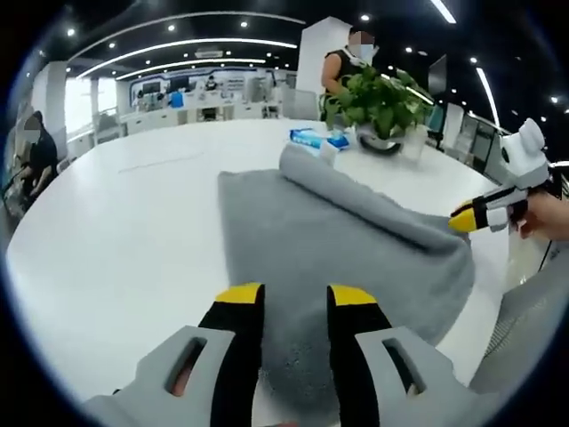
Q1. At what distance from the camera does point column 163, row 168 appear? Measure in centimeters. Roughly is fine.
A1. About 35 centimeters.

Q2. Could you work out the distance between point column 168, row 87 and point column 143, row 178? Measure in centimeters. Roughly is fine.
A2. About 562 centimeters.

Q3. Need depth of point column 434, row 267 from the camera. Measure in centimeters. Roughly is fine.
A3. About 16 centimeters.

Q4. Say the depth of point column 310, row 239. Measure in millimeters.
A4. About 197 millimeters.

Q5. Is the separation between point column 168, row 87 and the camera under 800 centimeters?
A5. Yes.

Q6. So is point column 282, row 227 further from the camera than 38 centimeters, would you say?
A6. No.

